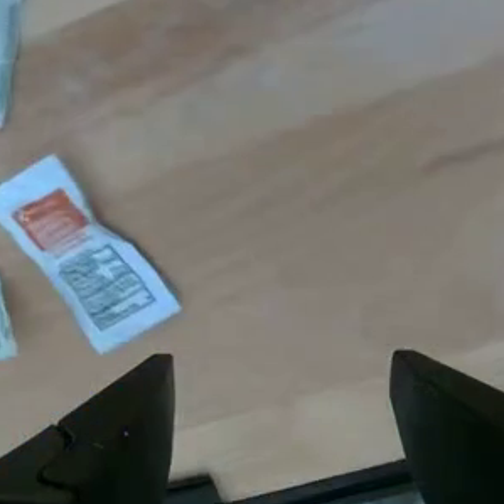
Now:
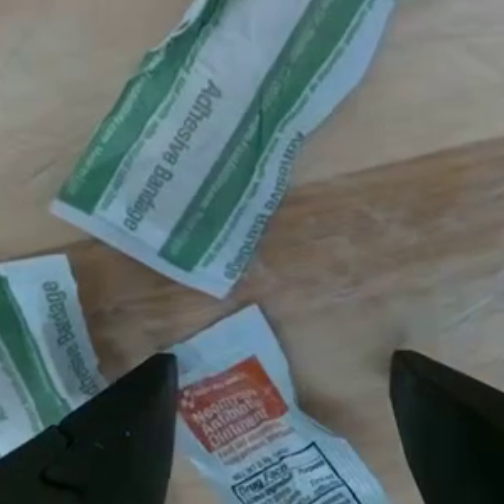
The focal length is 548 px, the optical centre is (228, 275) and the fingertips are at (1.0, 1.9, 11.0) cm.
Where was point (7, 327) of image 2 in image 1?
out of view
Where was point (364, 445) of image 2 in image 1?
[143, 247]
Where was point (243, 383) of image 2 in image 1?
[56, 206]
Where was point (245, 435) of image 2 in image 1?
[64, 239]
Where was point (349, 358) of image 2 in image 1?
[105, 168]
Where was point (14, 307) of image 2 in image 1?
out of view
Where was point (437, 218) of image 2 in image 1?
[122, 55]
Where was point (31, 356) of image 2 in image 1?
out of view
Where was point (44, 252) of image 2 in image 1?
out of view
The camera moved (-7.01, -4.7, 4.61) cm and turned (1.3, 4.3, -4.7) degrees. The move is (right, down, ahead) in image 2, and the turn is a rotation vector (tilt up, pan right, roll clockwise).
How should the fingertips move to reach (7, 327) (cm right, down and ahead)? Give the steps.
Match in image 1: out of view, so can't triangulate
Depth ≈ 9.3 cm
Right of the camera = (x - centre x) · depth / focal length = (7 - 228) · 9.3 / 548 = -3.8 cm
Down from the camera = (y - centre y) · depth / focal length = (327 - 275) · 9.3 / 548 = 0.9 cm
From the fingertips = (right, down, depth) - fingertips = (-3.8, 0.9, 9.3) - (1.0, 1.9, 11.0) = (-4.8, -1.0, -1.7) cm
Would closing now pinch that exact spot? maybe
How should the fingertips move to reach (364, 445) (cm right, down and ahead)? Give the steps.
Match in image 1: (143, 247)
Lens distortion: small
With the camera's turn undone = (143, 247) rotated by (-1.3, -4.3, 4.7) degrees = (103, 250)
Shift in x = 103 - 364 = -261 px
Pixels from centre = 103 - 228 = -125 px
Depth = (focal length · move right - pixels from centre · move ahead) / shift = (548 · (-7.01) - (-125) · 4.61) / (-261) = (-3841.48 - (-576.25)) / (-261) = -3265.23 / (-261) = 12.5 cm
Right of the camera = (x - centre x) · depth / focal length = (364 - 228) · 12.5 / 548 = 3.1 cm
Down from the camera = (y - centre y) · depth / focal length = (445 - 275) · 12.5 / 548 = 3.9 cm
From the fingertips = (right, down, depth) - fingertips = (3.1, 3.9, 12.5) - (1.0, 1.9, 11.0) = (2.1, 2.0, 1.5) cm
Would closing now pinch that exact spot? no
